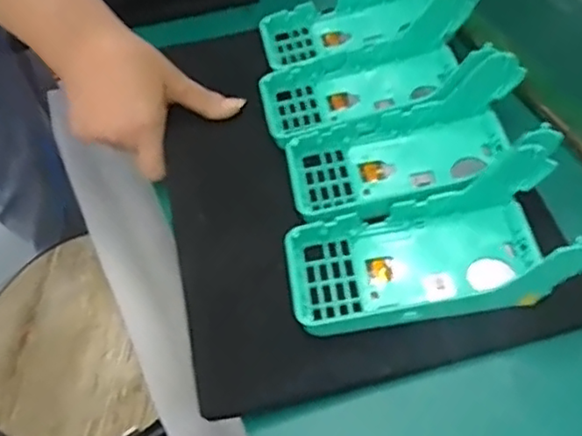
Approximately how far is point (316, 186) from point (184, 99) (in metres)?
0.125

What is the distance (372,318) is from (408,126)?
0.161 m

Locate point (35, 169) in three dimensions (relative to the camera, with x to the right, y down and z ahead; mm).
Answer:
(-378, -72, 951)

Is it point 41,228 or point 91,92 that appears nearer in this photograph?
point 91,92

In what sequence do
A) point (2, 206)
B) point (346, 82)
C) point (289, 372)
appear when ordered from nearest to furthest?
point (289, 372), point (346, 82), point (2, 206)

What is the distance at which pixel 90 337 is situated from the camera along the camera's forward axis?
0.741m

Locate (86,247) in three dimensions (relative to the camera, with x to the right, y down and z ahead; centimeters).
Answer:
(-25.8, 3.7, 81.0)

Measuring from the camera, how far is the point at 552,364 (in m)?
0.384

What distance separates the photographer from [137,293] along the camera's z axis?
731 millimetres

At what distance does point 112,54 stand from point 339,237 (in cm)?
21.5

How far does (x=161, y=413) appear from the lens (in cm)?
66.0

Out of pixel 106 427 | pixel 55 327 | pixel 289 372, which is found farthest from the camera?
pixel 55 327

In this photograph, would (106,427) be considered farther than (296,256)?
Yes

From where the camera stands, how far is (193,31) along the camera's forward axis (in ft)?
2.036

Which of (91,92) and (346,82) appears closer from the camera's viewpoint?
(91,92)

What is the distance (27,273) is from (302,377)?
53.8cm

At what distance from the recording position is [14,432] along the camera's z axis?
2.280 feet

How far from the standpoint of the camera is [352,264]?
42.0cm

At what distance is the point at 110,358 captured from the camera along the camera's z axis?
2.369 feet

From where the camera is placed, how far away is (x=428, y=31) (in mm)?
509

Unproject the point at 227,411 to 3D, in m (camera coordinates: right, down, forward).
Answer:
(-0.037, 0.114, 0.376)

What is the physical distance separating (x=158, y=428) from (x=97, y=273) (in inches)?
8.26

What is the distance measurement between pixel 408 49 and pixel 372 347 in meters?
0.254
